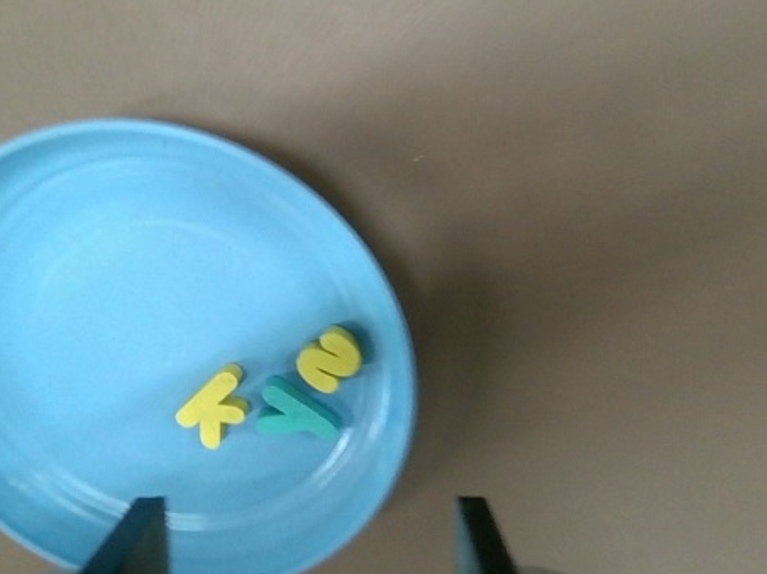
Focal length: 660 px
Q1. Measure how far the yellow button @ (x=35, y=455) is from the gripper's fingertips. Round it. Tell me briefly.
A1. I can't find the yellow button in this picture.

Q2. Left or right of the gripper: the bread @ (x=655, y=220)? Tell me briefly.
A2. No bread in view, so I can't say.

Q3. How far are the fingers' ends from the blue plate @ (x=78, y=285)? Round it. Tell me briefly.
A3. Something like 14 cm.

